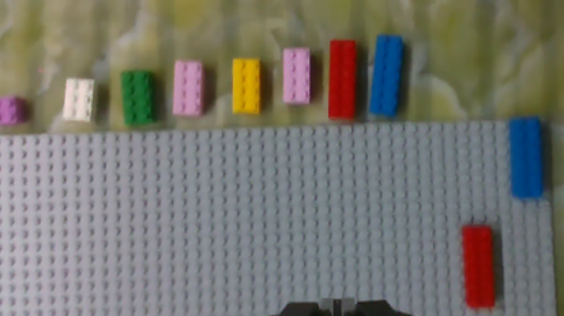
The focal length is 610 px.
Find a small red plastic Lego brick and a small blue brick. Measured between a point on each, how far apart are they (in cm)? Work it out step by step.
Small red plastic Lego brick: at (477, 236), depth ~ 36.7 cm
Small blue brick: at (526, 127), depth ~ 36.9 cm
Difference in the image plane ~ 7.2 cm
Depth difference = 36.9 - 36.7 = 0.2 cm
Straight-line distance = sqrt(difference in the image plane**2 + depth difference**2) = sqrt(7.2**2 + 0.2**2) = 7.2 cm
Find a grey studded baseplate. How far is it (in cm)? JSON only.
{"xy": [120, 240], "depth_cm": 37.3}
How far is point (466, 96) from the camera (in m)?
0.38
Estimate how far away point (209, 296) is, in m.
0.37
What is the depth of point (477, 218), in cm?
37.7
